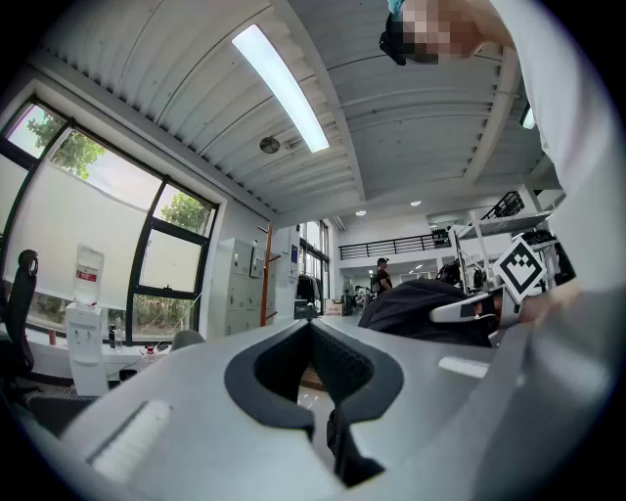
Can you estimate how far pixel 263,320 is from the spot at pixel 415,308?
Close to 0.92 m.

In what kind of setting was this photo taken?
An indoor workspace or office

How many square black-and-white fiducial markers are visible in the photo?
One marker

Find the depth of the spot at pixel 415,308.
Roughly 0.20 m.

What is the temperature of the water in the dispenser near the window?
The photo cannot show that

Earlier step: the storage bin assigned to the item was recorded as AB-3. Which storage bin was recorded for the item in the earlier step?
The storage bin recorded for the item was AB-3.

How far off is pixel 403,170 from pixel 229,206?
approx 2.84 m

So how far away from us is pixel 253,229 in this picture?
Somewhere near 2.70 m.

